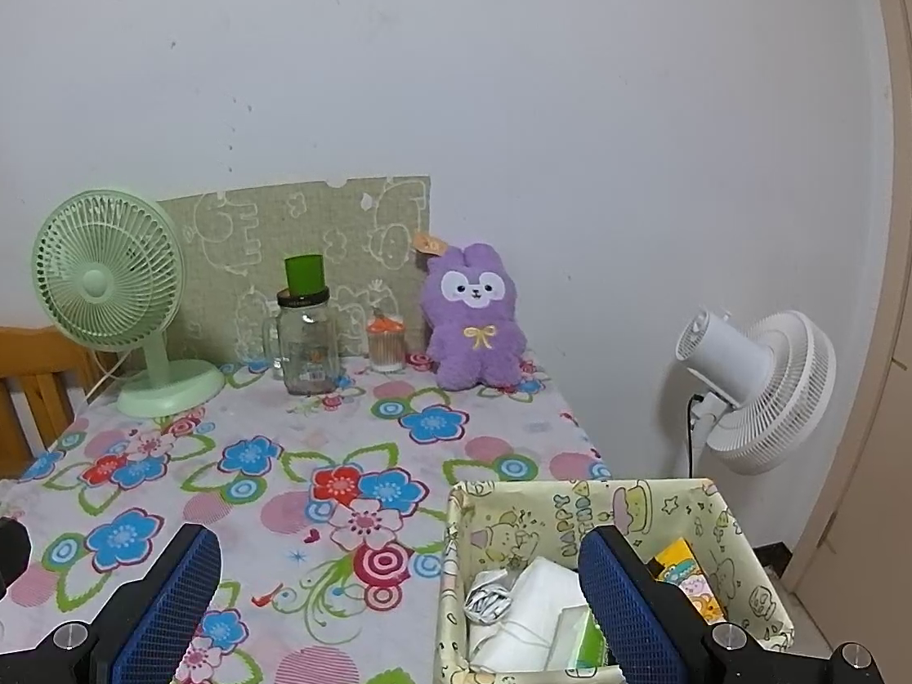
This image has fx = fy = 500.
Which side of the image would the green fan move toward on its way to the purple plush rabbit, the left or the right? right
Camera directions only: what left/right, up/down and forward/back move takes the green fan at (109, 264) to the fabric box at (499, 522)? [mm] right: 409, down: 240, back: 185
would the fabric box at (499, 522) travel farther from the camera or closer to it on its way to the purple plush rabbit? farther
Is the purple plush rabbit over 58 millimeters across? Yes
On the screen, which way vertically is the fabric box at (499, 522) from the purple plush rabbit? Up or down? down
